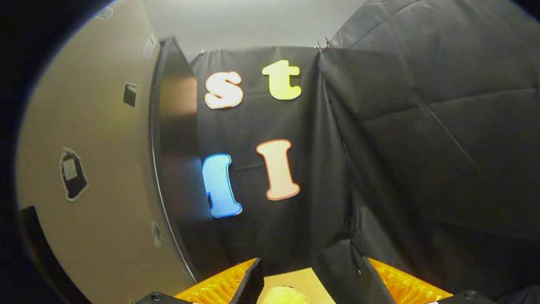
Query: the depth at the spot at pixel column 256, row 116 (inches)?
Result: The camera is 36 in from the spot at pixel column 256, row 116.
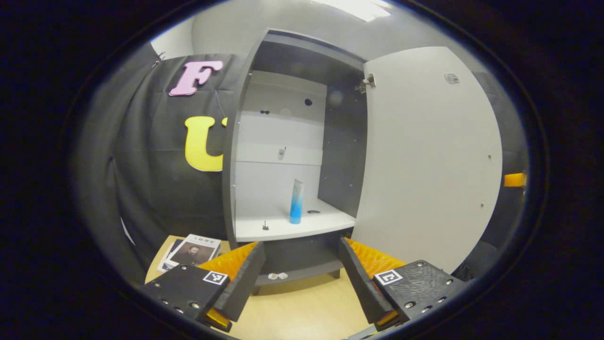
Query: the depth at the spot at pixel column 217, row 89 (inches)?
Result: The camera is 7 in from the spot at pixel column 217, row 89.
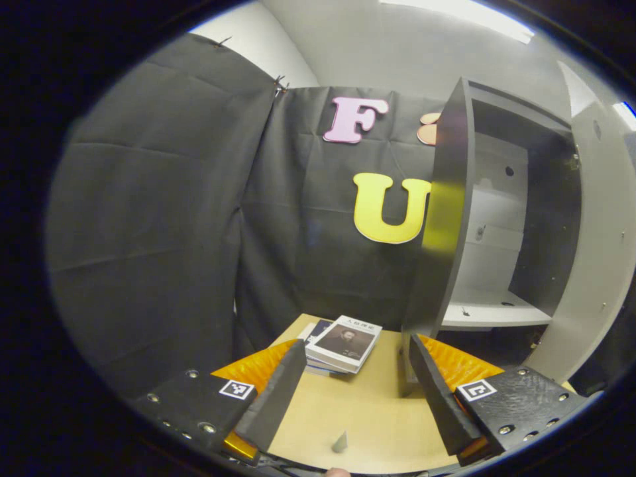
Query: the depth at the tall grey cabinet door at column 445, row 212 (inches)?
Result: The camera is 17 in from the tall grey cabinet door at column 445, row 212.
